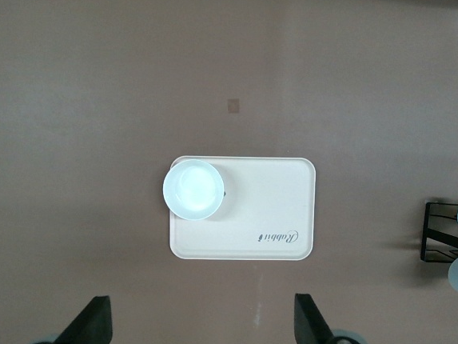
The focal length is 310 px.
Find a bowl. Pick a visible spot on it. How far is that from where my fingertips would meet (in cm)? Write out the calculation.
Where the fingertips would meet: at (204, 300), depth ≈ 16.4 cm
Bowl: at (193, 190), depth ≈ 64.2 cm
Forward = object depth − fingertip depth = 64.2 − 16.4 = 47.8 cm
Right of the fingertips ≈ -5.2 cm
Down from the fingertips ≈ -4.9 cm
Straight-line distance = √(forward² + right² + down²) = √(47.8² + (-5.2)² + (-4.9)²) = 48.3 cm
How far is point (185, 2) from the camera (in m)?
0.629
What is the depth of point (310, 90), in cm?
64.5
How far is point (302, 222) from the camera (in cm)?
66.5
